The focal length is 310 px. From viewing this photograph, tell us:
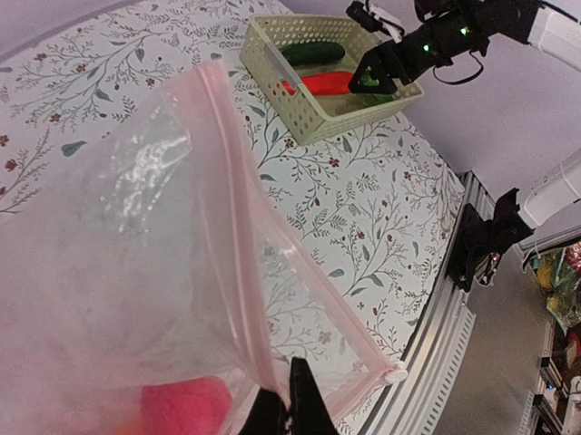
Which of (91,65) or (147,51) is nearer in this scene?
(91,65)

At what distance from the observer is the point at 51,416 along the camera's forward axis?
192 millimetres

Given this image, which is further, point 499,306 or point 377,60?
point 499,306

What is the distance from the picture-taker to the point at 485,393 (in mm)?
430

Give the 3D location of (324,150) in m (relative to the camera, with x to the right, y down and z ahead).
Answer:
(0.055, -0.094, 0.457)

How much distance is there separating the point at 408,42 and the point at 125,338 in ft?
1.608

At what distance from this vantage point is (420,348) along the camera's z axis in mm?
402

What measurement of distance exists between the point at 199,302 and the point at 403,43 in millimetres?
415

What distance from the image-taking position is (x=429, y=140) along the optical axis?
26.62 inches

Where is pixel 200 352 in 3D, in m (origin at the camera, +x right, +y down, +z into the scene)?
(-0.090, 0.144, 0.289)

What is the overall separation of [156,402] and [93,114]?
332 millimetres

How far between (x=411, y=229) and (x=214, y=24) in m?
0.490

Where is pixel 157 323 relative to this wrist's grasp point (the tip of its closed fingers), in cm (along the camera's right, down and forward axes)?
(-13.2, 6.0, 18.7)

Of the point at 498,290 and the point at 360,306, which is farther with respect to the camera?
the point at 498,290

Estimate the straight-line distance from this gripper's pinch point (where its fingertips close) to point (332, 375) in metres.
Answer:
0.284

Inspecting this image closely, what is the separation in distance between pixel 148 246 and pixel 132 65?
0.262m

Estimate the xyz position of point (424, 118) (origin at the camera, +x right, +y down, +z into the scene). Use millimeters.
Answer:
(318, -221, 649)

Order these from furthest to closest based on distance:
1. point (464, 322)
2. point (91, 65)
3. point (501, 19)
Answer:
point (464, 322)
point (91, 65)
point (501, 19)

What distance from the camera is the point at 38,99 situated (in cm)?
28.9

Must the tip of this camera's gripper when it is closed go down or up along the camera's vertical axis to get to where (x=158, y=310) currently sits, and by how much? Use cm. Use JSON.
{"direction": "down", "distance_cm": 4.7}

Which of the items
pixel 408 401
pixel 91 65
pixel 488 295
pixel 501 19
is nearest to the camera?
pixel 501 19

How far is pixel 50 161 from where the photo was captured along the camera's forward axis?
0.277 m

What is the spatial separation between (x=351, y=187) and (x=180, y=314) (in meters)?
0.297

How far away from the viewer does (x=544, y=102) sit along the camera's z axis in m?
0.464

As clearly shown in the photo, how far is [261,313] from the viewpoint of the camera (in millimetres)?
328

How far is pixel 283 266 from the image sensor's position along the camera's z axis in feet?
1.188

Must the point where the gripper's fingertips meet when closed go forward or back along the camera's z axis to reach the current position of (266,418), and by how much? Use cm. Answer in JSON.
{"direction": "back", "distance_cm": 3.3}
